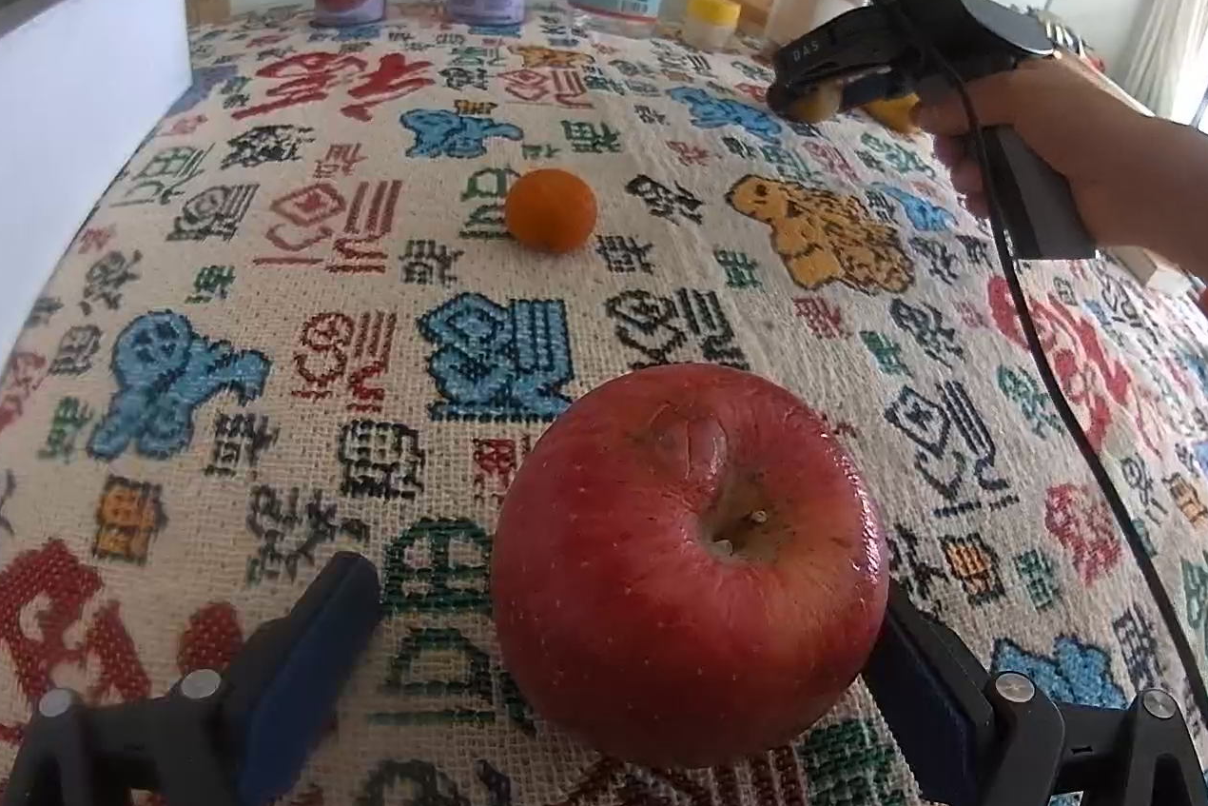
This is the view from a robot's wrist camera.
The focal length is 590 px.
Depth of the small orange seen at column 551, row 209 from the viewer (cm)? Around 18.5 centimetres
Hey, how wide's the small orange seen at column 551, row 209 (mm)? Around 31 millimetres
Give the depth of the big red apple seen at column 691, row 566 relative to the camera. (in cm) Around 7.7 centimetres
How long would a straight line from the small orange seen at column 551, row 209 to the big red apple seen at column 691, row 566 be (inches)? Around 5.5 inches
